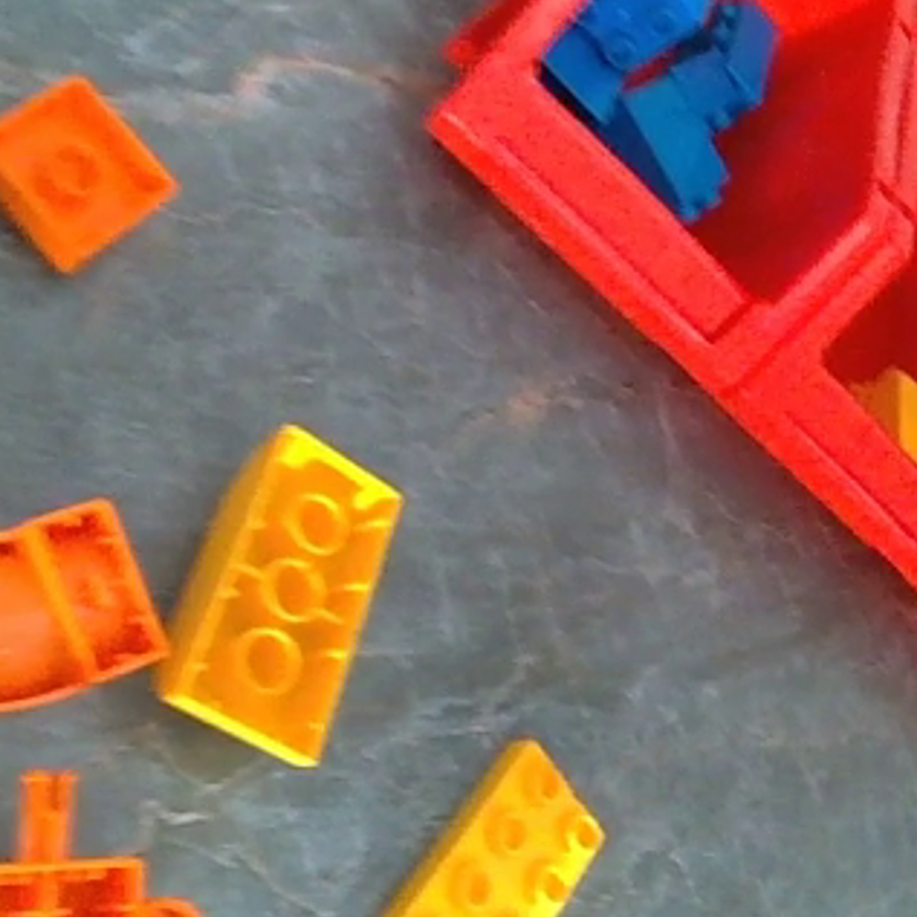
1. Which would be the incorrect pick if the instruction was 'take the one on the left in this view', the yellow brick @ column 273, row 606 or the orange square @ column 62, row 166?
The yellow brick.
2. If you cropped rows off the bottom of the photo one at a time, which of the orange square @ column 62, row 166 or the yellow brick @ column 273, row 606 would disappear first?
The yellow brick.
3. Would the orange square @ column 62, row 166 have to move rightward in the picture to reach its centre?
Yes.
